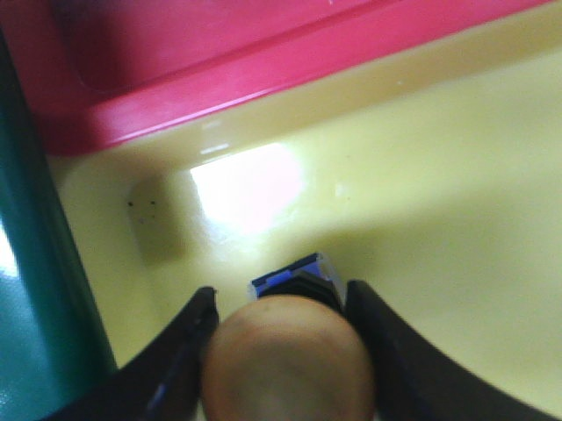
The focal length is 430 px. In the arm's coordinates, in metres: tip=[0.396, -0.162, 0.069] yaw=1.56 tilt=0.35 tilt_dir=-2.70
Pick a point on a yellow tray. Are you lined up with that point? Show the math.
Yellow tray: at (410, 166)
Where the gripper would land: (286, 318)
Error right in the picture ≈ 0.041 m
Error up in the picture ≈ 0.041 m
Picture right, in the arm's axes = (cos(yaw), sin(yaw)) = (cos(1.56), sin(1.56)) = (0.011, 1.000)
Picture up, in the arm's axes = (-sin(yaw), cos(yaw)) = (-1.000, 0.011)
Move = error right × picture right + error up × picture up = 0.041 × (0.011, 1.000) + 0.041 × (-1.000, 0.011) = (-0.041, 0.041) m
New position = tip + move = (0.396, -0.162) + (-0.041, 0.041) = (0.355, -0.121) m
Distance to move = √((-0.041)² + 0.041²) = 0.058 m
Lined up (within 0.02 m)? 0.058 ≥ 0.02, so no
